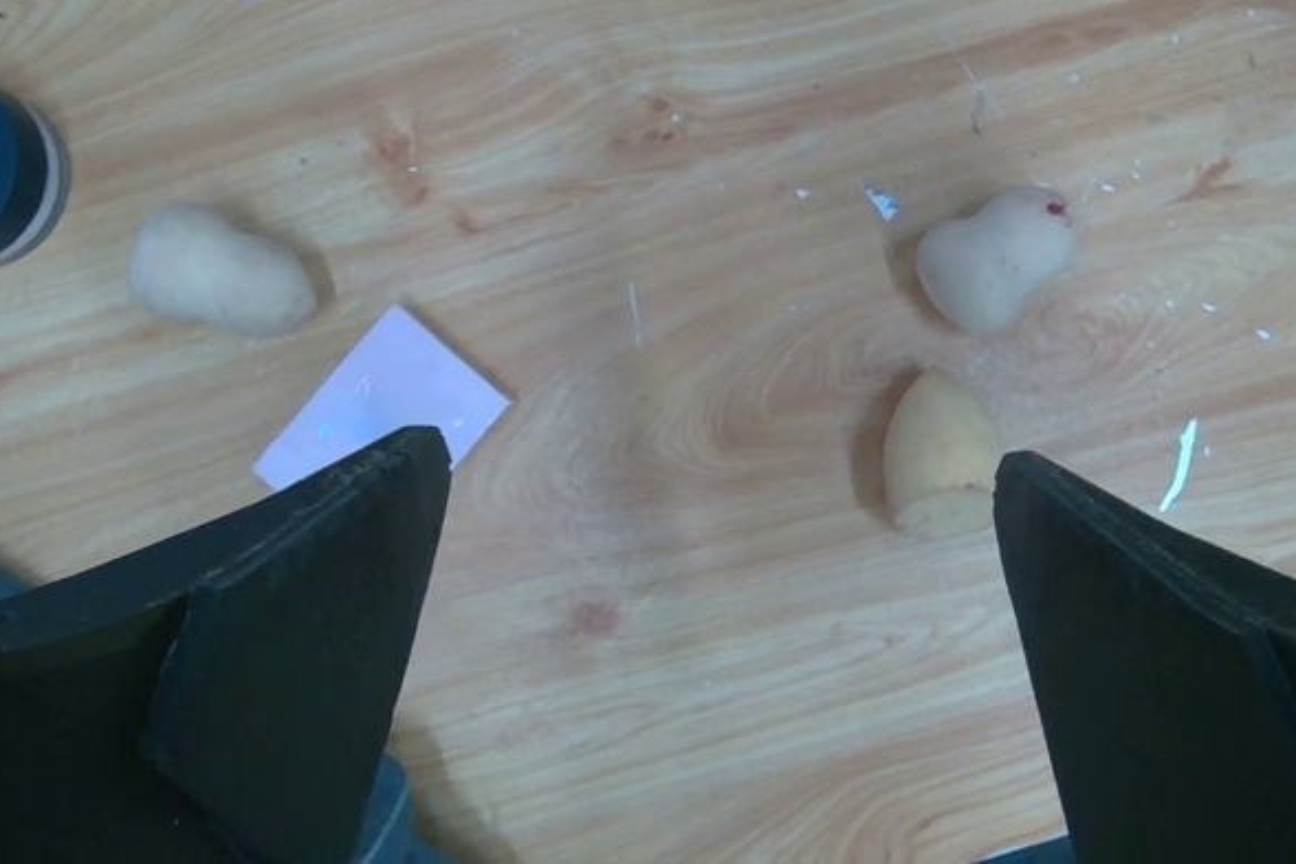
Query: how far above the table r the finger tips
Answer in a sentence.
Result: The tool tip's height over the table is 176 millimeters.
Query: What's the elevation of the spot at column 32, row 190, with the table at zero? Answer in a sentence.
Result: Relative to the table, the height of the spot at column 32, row 190 is 17 millimeters.
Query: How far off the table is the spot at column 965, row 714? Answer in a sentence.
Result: The spot at column 965, row 714 is 0 millimeters above the table.
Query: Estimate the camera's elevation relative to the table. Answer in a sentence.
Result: The camera is 326 millimeters above the table.
